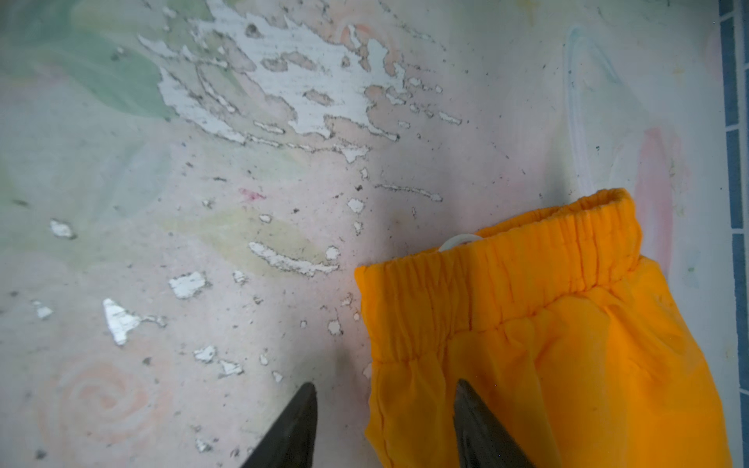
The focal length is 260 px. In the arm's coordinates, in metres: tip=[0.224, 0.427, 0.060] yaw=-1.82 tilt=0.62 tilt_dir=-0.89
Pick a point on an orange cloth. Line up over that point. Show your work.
Orange cloth: pixel (539, 312)
Spot straight below the gripper: (341, 348)
Error right in the image ~ 0.103 m
Error up in the image ~ 0.015 m
Image right, in the arm's axes = (cos(yaw), sin(yaw)) = (cos(-1.82), sin(-1.82)) = (-0.247, -0.969)
Image up, in the arm's axes = (-sin(yaw), cos(yaw)) = (0.969, -0.247)
Move = error right * image right + error up * image up = 0.103 * (-0.247, -0.969) + 0.015 * (0.969, -0.247) = (-0.011, -0.104) m
New position = tip + move = (0.224, 0.427) + (-0.011, -0.104) = (0.213, 0.323) m
Distance to move = sqrt((-0.011)**2 + (-0.104)**2) = 0.105 m
Lined up to begin with (within 0.02 m)? 0.105 >= 0.02, so no
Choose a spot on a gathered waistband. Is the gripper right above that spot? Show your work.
Gathered waistband: pixel (558, 250)
Spot straight below the gripper: (341, 348)
Error right in the image ~ 0.113 m
Error up in the image ~ 0.046 m
Image right, in the arm's axes = (cos(yaw), sin(yaw)) = (cos(-1.82), sin(-1.82)) = (-0.247, -0.969)
Image up, in the arm's axes = (-sin(yaw), cos(yaw)) = (0.969, -0.247)
Move = error right * image right + error up * image up = 0.113 * (-0.247, -0.969) + 0.046 * (0.969, -0.247) = (0.017, -0.121) m
New position = tip + move = (0.224, 0.427) + (0.017, -0.121) = (0.241, 0.306) m
Distance to move = sqrt(0.017**2 + (-0.121)**2) = 0.122 m
Lined up (within 0.02 m)? 0.122 >= 0.02, so no
